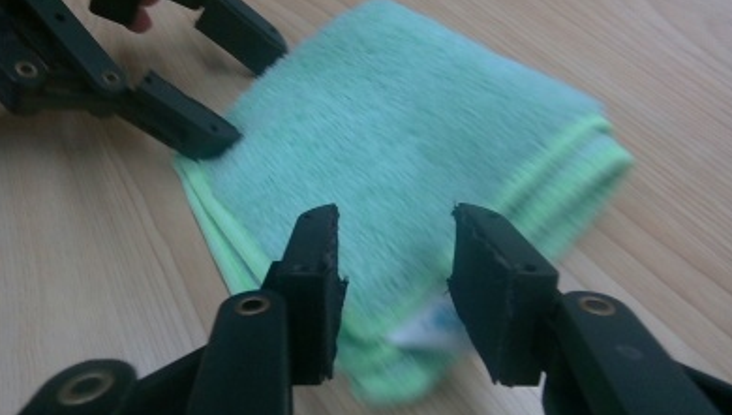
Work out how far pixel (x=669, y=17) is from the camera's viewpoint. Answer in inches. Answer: 7.3
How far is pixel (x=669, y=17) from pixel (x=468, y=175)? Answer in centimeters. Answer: 13.5
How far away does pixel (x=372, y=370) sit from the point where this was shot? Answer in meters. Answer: 0.117
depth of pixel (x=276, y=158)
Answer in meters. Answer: 0.159
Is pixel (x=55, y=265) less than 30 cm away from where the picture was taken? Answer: Yes
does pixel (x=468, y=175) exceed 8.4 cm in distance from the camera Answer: Yes
